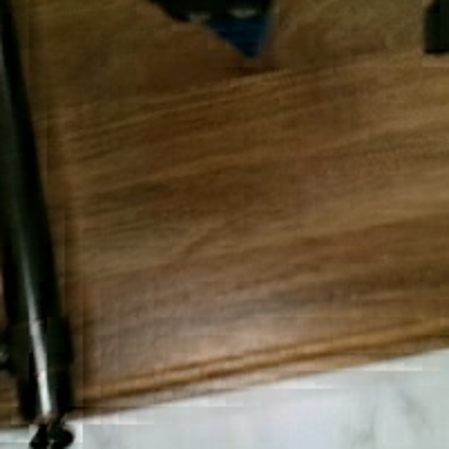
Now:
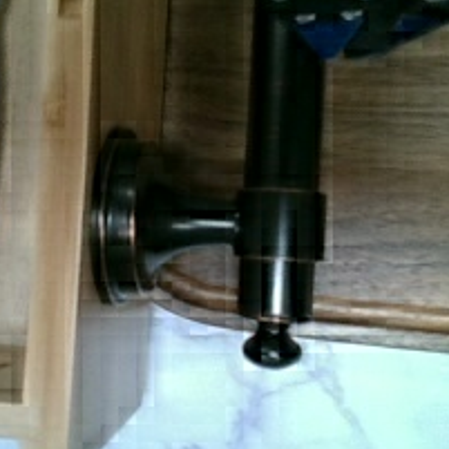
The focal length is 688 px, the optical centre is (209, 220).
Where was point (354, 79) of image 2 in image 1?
[81, 212]
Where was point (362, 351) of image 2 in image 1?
[135, 414]
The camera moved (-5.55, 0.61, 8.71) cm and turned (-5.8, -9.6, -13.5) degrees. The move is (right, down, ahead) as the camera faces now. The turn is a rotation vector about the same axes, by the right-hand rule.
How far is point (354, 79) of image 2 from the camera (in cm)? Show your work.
In image 1: (81, 212)
Lens distortion: small
Without the rotation = (81, 212) rotated by (5.8, 9.6, 13.5) degrees = (210, 127)
Disparity in x = 210 - 354 = -144 px
Pixels from centre = 210 - 209 = 1 px
Depth = (focal length * move right - pixels from centre * move ahead) / disparity = (688 * (-5.55) - 1 * 8.71) / (-144) = (-3818.4 - 8.71) / (-144) = -3827.11 / (-144) = 26.6 cm
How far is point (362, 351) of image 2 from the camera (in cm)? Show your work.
In image 1: (135, 414)
Lens distortion: small
Without the rotation = (135, 414) rotated by (5.8, 9.6, 13.5) degrees = (216, 331)
Disparity in x = 216 - 362 = -146 px
Pixels from centre = 216 - 209 = 7 px
Depth = (focal length * move right - pixels from centre * move ahead) / disparity = (688 * (-5.55) - 7 * 8.71) / (-146) = (-3818.4 - 60.97) / (-146) = -3879.37 / (-146) = 26.6 cm
